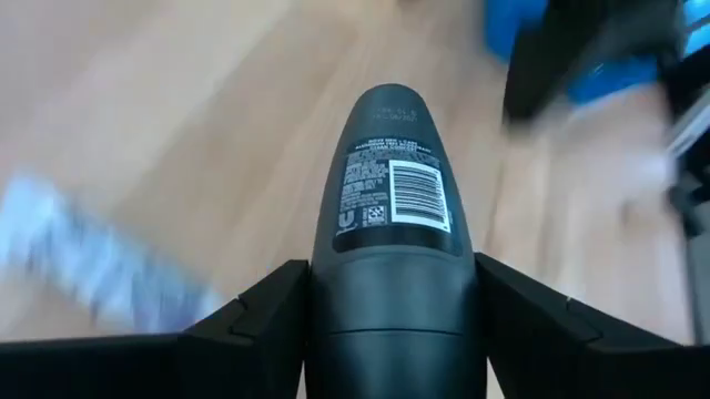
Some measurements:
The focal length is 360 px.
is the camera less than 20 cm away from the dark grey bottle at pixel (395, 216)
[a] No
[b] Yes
b
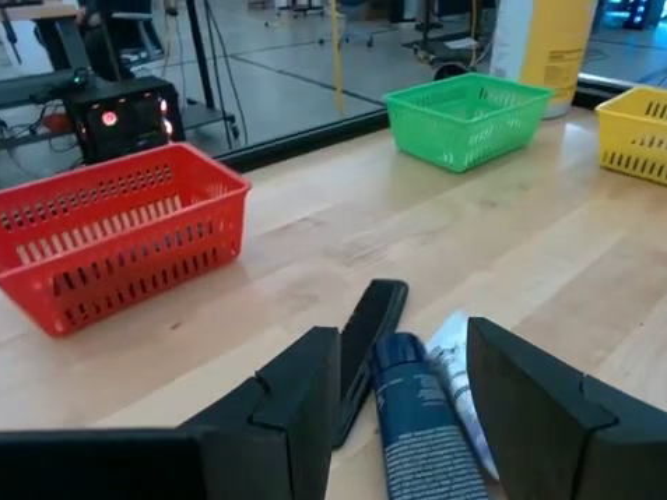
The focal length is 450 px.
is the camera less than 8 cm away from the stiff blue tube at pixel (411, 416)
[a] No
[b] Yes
a
